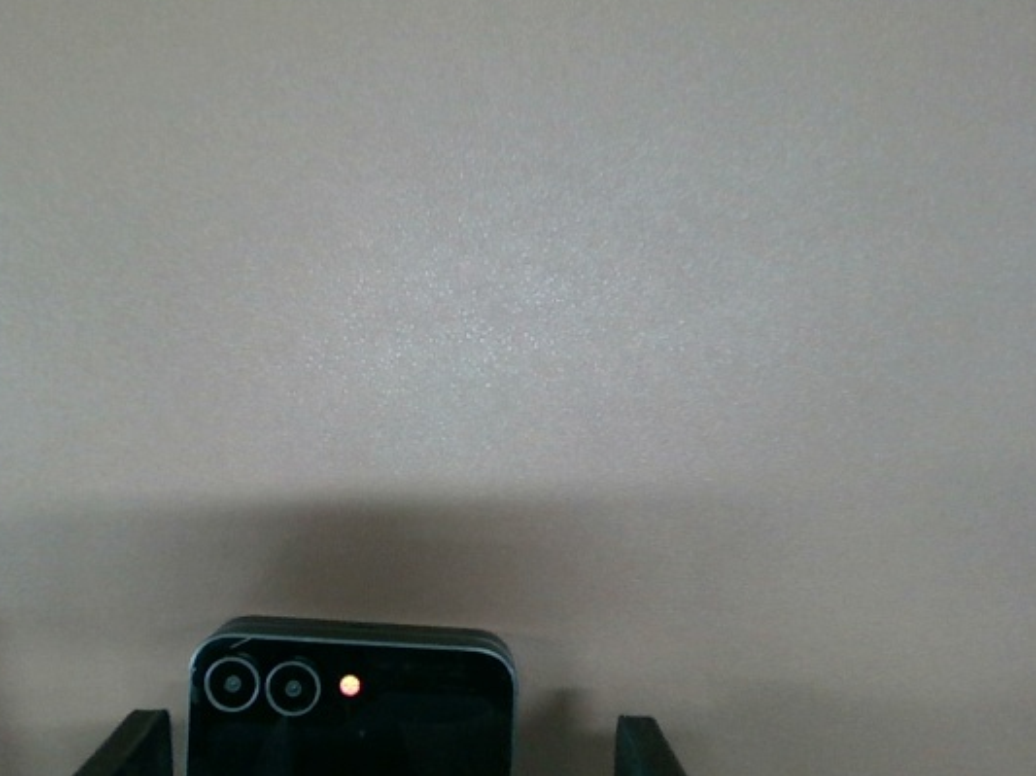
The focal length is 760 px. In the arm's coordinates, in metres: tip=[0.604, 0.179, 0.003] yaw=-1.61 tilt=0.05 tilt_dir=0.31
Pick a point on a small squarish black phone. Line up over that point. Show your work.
Small squarish black phone: at (348, 743)
Going straight down, the gripper lands at: (396, 731)
Offset right in the image ≈ -0.010 m
Offset up in the image ≈ -0.001 m
Image right, in the arm's axes = (cos(yaw), sin(yaw)) = (cos(-1.61), sin(-1.61)) = (-0.039, -0.999)
Image up, in the arm's axes = (-sin(yaw), cos(yaw)) = (0.999, -0.039)
Move = offset right × image right + offset up × image up = -0.010 × (-0.039, -0.999) + (-0.001) × (0.999, -0.039) = (-0.001, 0.010) m
Goal = tip + move = (0.604, 0.179) + (-0.001, 0.010) = (0.603, 0.189) m
Length of the move = √((-0.001)² + 0.010²) = 0.010 m
Lined up to begin with (within 0.02 m)? 0.010 < 0.02, so yes
